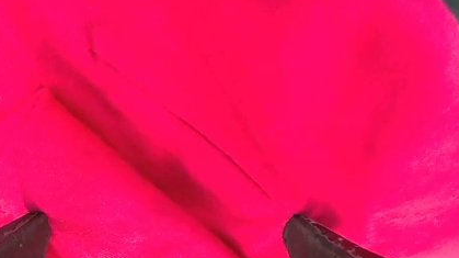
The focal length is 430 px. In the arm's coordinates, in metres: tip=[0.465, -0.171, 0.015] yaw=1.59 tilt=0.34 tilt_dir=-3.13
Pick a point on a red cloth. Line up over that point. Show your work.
Red cloth: pixel (174, 77)
Spot straight below the gripper: (167, 224)
Offset right in the image ≈ 0.002 m
Offset up in the image ≈ 0.054 m
Image right, in the arm's axes = (cos(yaw), sin(yaw)) = (cos(1.59), sin(1.59)) = (-0.019, 1.000)
Image up, in the arm's axes = (-sin(yaw), cos(yaw)) = (-1.000, -0.019)
Move = offset right × image right + offset up × image up = 0.002 × (-0.019, 1.000) + 0.054 × (-1.000, -0.019) = (-0.054, 0.001) m
Goal = tip + move = (0.465, -0.171) + (-0.054, 0.001) = (0.411, -0.170) m
Distance to move = √((-0.054)² + 0.001²) = 0.054 m
Already lined up (within 0.02 m)? 0.054 ≥ 0.02, so no
